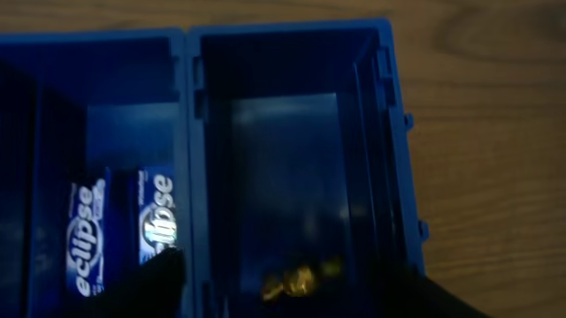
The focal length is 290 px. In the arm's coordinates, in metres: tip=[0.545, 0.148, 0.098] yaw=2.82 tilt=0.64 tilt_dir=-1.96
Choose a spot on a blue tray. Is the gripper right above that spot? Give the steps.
Blue tray: pixel (190, 132)
Going straight down, the gripper lands at: (274, 227)
Error right in the image ≈ -0.042 m
Error up in the image ≈ 0.046 m
Image right, in the arm's axes = (cos(yaw), sin(yaw)) = (cos(2.82), sin(2.82)) = (-0.949, 0.316)
Image up, in the arm's axes = (-sin(yaw), cos(yaw)) = (-0.316, -0.949)
Move = error right × image right + error up × image up = -0.042 × (-0.949, 0.316) + 0.046 × (-0.316, -0.949) = (0.025, -0.057) m
Goal = tip + move = (0.545, 0.148) + (0.025, -0.057) = (0.570, 0.091) m
Distance to move = √(0.025² + (-0.057)²) = 0.062 m
Lined up (within 0.02 m)? 0.062 ≥ 0.02, so no
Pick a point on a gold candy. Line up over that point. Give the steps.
Gold candy: pixel (301, 278)
Going straight down, the gripper lands at: (274, 227)
Error right in the image ≈ 0.016 m
Error up in the image ≈ -0.030 m
Image right, in the arm's axes = (cos(yaw), sin(yaw)) = (cos(2.82), sin(2.82)) = (-0.949, 0.316)
Image up, in the arm's axes = (-sin(yaw), cos(yaw)) = (-0.316, -0.949)
Move = error right × image right + error up × image up = 0.016 × (-0.949, 0.316) + (-0.030) × (-0.316, -0.949) = (-0.006, 0.034) m
Goal = tip + move = (0.545, 0.148) + (-0.006, 0.034) = (0.539, 0.182) m
Distance to move = √((-0.006)² + 0.034²) = 0.035 m
Already lined up (within 0.02 m)? 0.035 ≥ 0.02, so no
